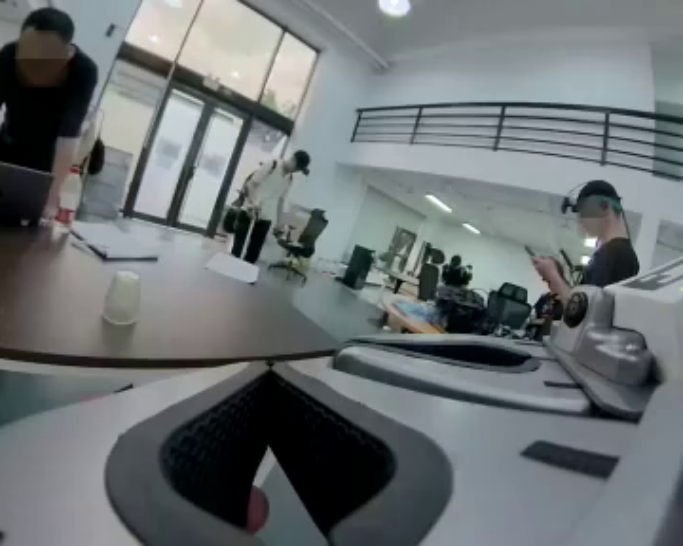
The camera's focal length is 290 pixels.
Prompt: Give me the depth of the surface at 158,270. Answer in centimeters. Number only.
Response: 79.1

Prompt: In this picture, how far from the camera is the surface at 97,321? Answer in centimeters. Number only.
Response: 43.7

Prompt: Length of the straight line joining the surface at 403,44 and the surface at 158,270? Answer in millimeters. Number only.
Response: 6457

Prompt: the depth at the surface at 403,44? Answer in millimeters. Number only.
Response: 4890

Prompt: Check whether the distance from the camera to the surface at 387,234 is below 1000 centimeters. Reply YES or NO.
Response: YES

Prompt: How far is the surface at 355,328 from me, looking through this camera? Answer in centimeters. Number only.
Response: 357.3

